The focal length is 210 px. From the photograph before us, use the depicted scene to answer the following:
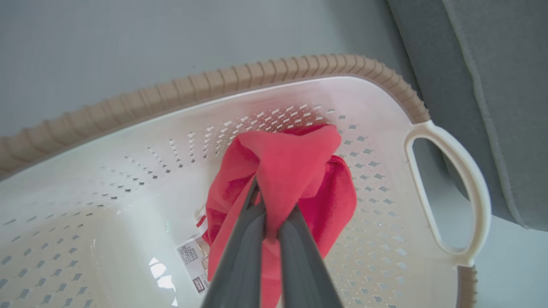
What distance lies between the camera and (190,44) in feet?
0.914

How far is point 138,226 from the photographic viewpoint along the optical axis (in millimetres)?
230

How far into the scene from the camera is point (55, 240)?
16.4 cm

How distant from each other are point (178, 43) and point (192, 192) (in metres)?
0.201

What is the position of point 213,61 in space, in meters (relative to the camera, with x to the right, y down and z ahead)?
(-0.082, -0.138, 0.274)

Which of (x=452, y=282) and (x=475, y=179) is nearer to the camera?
(x=475, y=179)

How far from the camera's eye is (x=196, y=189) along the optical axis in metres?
0.249

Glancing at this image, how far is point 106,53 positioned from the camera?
24.2 cm

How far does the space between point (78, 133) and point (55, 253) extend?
137mm

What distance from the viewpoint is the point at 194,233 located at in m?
0.251

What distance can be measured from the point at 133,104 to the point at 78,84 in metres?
0.204

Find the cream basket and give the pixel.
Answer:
[257, 72]

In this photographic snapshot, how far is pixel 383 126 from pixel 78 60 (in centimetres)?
33.6

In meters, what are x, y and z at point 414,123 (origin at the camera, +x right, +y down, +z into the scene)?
(0.094, -0.028, 0.139)

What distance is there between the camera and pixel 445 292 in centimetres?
15.3

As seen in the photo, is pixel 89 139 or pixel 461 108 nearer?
pixel 89 139

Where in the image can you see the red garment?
(295,162)

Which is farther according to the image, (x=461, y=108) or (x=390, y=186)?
(x=461, y=108)

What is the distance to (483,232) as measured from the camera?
12.3 centimetres
